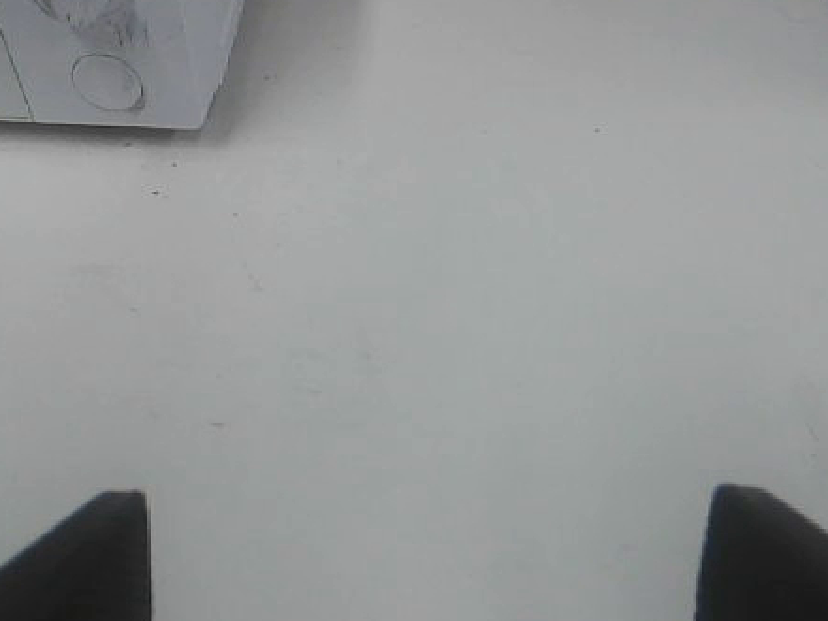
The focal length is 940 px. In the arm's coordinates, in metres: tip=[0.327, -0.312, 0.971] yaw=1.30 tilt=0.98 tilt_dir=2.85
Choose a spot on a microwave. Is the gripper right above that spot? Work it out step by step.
Microwave: at (85, 10)
Where the gripper would land: below the image
Error right in the image: about -0.146 m
Error up in the image: about 0.328 m
Image right, in the arm's axes = (cos(yaw), sin(yaw)) = (cos(1.30), sin(1.30)) = (0.267, 0.964)
Image up, in the arm's axes = (-sin(yaw), cos(yaw)) = (-0.964, 0.267)
Move = error right * image right + error up * image up = -0.146 * (0.267, 0.964) + 0.328 * (-0.964, 0.267) = (-0.355, -0.053) m
Target = tip + move = (0.327, -0.312) + (-0.355, -0.053) = (-0.028, -0.365) m
Distance to move = sqrt((-0.355)^2 + (-0.053)^2) = 0.359 m
Lined up (within 0.02 m)? 0.359 >= 0.02, so no
